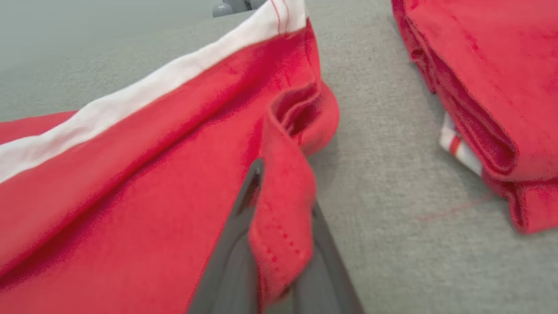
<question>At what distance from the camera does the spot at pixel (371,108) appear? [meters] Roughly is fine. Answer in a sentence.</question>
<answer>The estimated depth of the spot at pixel (371,108) from the camera is 0.16 m.</answer>
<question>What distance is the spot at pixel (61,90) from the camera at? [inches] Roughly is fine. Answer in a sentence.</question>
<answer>The z-distance from the camera to the spot at pixel (61,90) is 10 in.</answer>
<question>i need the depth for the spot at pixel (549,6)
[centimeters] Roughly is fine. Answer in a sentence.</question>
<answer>From where the picture was taken, the spot at pixel (549,6) is about 14 cm away.</answer>
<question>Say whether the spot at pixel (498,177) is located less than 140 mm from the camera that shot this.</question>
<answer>yes</answer>
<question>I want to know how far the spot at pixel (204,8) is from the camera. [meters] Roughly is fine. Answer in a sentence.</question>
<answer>In camera coordinates, the spot at pixel (204,8) has a depth of 0.55 m.</answer>
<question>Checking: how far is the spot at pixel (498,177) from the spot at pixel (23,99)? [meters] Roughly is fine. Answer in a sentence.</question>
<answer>Measured point to point, the spot at pixel (498,177) and the spot at pixel (23,99) are 0.32 m apart.</answer>
